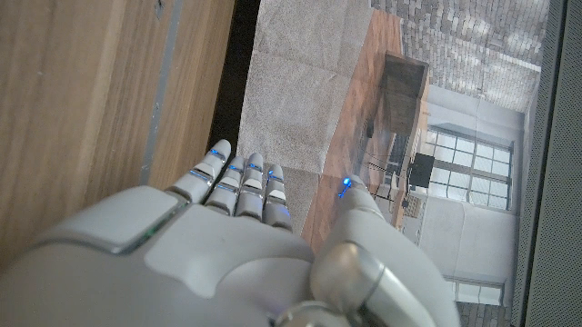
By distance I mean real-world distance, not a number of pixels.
[INFO] d(point <421, 96>, point <409, 222>): 0.29 m.
[INFO] spatial distance point <118, 165> to point <459, 266>: 0.73 m.
[INFO] camera depth of point <459, 266>: 0.52 m.
[INFO] direct distance point <466, 297>–point <499, 224>: 0.20 m.
